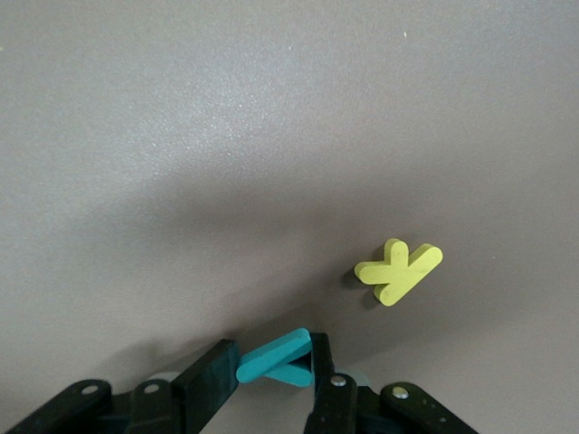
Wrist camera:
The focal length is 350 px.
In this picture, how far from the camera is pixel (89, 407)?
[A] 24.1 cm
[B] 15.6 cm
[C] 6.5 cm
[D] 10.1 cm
D
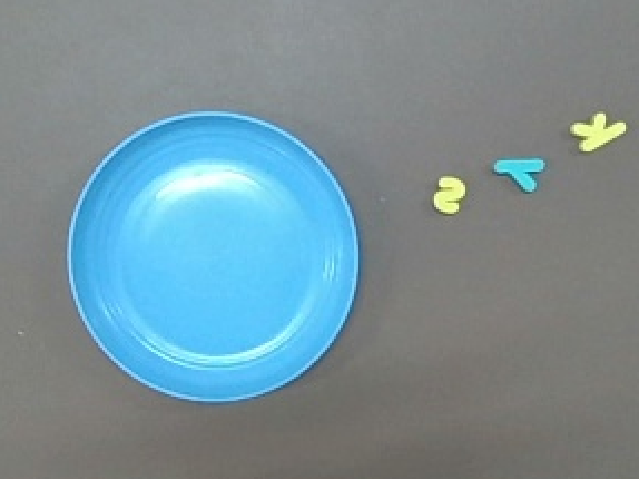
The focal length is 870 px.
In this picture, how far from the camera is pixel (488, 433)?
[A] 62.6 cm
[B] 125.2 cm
A
